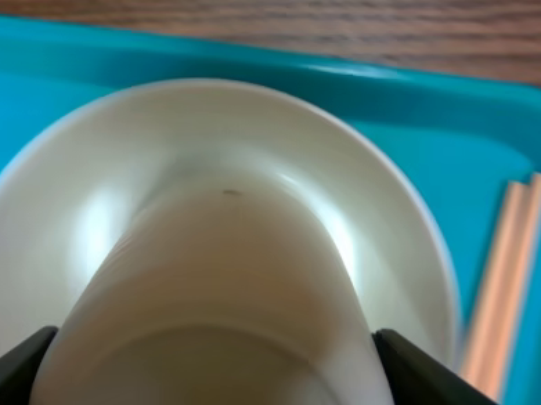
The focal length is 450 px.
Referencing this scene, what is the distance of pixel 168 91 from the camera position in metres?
0.101

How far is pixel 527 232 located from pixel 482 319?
1.27 inches

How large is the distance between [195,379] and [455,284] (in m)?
0.120

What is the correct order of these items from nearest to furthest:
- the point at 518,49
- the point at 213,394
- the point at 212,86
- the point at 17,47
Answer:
the point at 213,394 → the point at 212,86 → the point at 17,47 → the point at 518,49

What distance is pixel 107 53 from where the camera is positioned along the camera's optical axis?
0.436ft

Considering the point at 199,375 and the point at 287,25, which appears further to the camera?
the point at 287,25

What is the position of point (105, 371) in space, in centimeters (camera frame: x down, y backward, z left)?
(2.4, -6.3, 2.4)

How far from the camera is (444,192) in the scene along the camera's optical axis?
0.154 meters

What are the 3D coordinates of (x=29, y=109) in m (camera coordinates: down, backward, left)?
(-0.031, -0.140, 0.080)

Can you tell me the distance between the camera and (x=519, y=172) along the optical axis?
0.155 metres

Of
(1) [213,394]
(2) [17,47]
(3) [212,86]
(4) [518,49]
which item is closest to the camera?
(1) [213,394]

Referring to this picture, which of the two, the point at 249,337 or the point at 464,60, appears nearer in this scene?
the point at 249,337

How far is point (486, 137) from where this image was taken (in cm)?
15.2

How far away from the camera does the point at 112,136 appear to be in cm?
10.5

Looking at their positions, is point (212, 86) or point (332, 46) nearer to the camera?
point (212, 86)

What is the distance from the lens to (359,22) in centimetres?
14.8

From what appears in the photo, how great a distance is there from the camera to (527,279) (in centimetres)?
16.0

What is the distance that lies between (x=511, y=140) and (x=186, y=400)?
0.436 ft

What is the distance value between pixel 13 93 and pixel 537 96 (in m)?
0.162

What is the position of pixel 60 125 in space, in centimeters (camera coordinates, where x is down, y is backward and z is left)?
(-1.8, -9.9, 4.9)

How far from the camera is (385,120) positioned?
0.149m

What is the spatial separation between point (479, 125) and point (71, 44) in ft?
0.425

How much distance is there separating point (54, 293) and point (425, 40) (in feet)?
0.445
